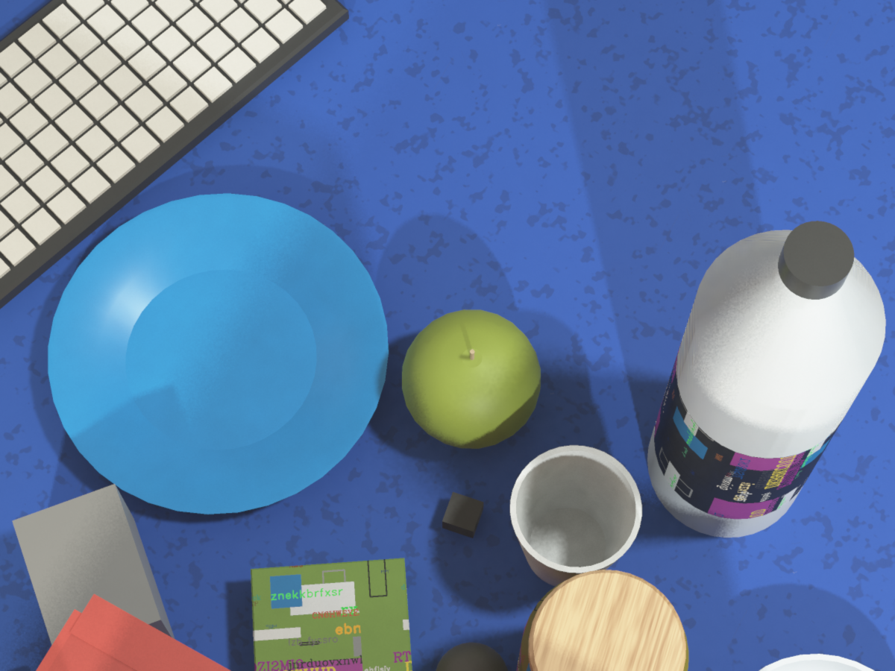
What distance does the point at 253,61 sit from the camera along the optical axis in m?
1.24

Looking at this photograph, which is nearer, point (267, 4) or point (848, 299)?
point (848, 299)

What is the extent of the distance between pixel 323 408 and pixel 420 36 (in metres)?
0.25

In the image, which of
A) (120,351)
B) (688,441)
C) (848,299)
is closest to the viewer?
(848,299)

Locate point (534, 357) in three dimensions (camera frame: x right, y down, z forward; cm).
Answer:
(4.8, 1.2, 113.4)

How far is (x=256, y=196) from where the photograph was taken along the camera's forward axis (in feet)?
3.94

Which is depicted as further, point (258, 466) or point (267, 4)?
point (267, 4)

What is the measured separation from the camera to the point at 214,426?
3.835ft

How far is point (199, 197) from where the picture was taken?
120.0 centimetres

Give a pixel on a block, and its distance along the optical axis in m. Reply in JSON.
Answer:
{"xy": [89, 560], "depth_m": 1.074}

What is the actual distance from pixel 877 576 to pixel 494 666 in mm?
224

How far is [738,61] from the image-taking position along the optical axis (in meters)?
1.25

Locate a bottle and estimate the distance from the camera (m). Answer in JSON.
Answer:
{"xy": [764, 377], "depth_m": 0.924}

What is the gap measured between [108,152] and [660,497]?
0.38 metres

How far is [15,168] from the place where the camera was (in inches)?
47.62

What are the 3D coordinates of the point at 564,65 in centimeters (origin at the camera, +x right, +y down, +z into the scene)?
(7.1, -16.4, 125.2)

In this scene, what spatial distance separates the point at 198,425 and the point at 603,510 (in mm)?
234

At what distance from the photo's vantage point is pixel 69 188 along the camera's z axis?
47.57 inches

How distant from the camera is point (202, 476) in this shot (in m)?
1.15
